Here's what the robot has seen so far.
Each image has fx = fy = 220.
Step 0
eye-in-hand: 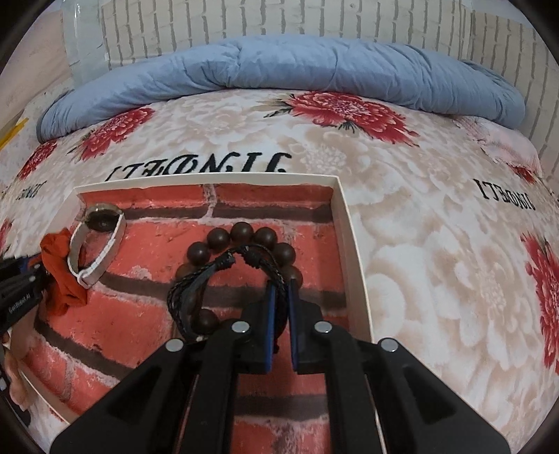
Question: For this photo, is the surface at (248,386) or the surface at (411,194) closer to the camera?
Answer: surface at (248,386)

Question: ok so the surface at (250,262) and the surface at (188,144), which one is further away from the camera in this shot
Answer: surface at (188,144)

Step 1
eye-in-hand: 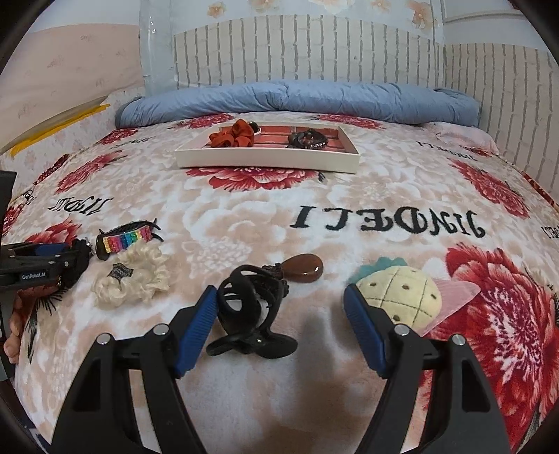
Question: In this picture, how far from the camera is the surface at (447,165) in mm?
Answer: 401

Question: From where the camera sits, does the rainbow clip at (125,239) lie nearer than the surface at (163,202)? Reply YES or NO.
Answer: YES

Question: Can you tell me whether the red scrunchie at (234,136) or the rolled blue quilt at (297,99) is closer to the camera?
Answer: red scrunchie

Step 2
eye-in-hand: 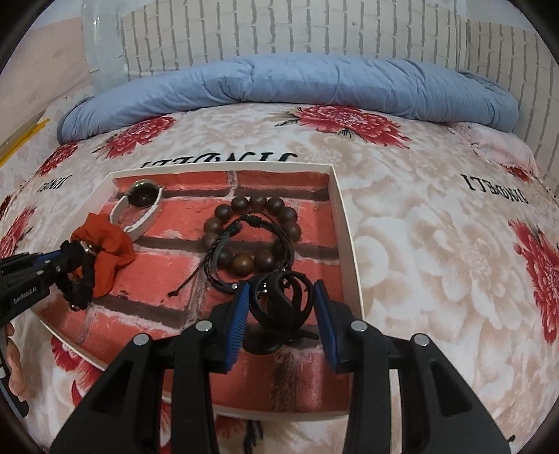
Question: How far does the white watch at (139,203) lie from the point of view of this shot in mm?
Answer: 217

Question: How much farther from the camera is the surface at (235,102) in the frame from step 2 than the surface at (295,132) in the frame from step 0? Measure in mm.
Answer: 265

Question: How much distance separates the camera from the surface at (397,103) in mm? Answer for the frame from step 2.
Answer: 468

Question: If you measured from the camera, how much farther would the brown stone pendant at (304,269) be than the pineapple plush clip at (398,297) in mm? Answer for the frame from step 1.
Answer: 61

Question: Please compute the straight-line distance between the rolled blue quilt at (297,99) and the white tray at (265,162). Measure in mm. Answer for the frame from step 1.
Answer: 650

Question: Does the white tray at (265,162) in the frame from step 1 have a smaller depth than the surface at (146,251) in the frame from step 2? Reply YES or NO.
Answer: NO

